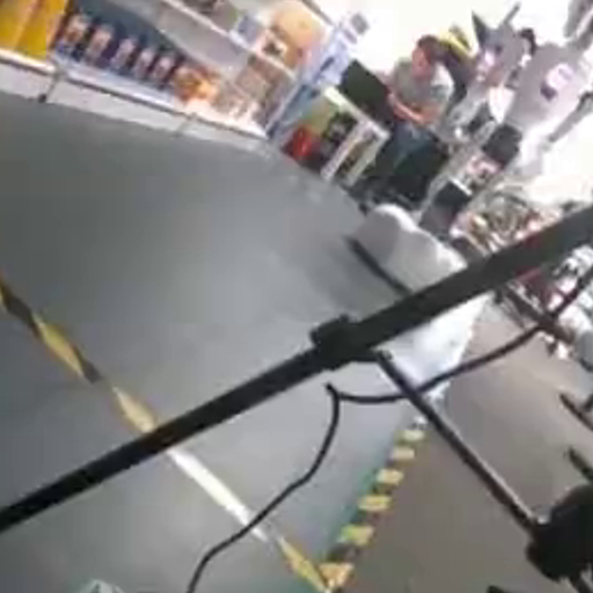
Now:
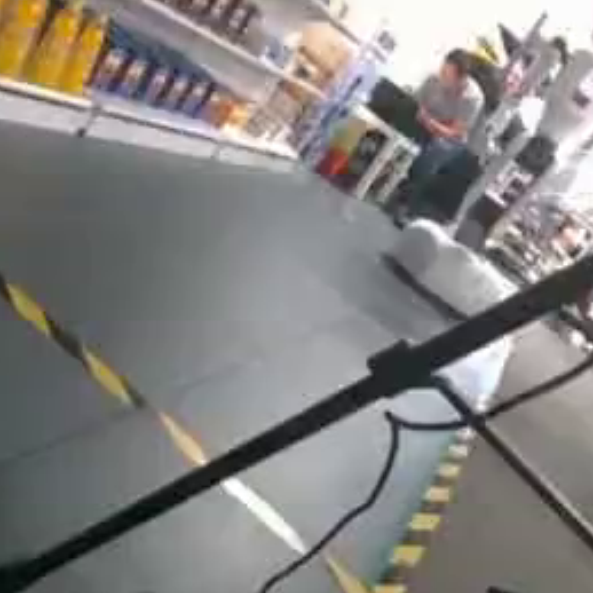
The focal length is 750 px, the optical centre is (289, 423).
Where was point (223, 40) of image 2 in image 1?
[192, 11]
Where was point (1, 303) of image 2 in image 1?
out of view
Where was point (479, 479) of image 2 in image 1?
[432, 464]
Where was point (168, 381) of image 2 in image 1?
[122, 355]
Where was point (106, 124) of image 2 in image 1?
[69, 91]
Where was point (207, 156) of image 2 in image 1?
[172, 130]
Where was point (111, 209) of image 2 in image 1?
[70, 178]
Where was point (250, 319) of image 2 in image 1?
[209, 296]
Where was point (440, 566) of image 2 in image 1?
[388, 547]
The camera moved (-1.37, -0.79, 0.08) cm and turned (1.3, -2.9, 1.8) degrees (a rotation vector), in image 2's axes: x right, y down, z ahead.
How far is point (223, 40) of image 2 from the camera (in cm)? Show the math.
In image 1: (192, 11)
Lens distortion: small
Without the rotation = (192, 11) rotated by (-1.3, 2.9, -1.8) degrees = (219, 38)
Shift in x = 219 - 223 = -4 px, too small to triangulate
Estimated depth ~ 250.3 cm
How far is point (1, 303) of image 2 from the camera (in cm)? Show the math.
In image 1: out of view, so can't triangulate
Estimated depth ~ 114.7 cm
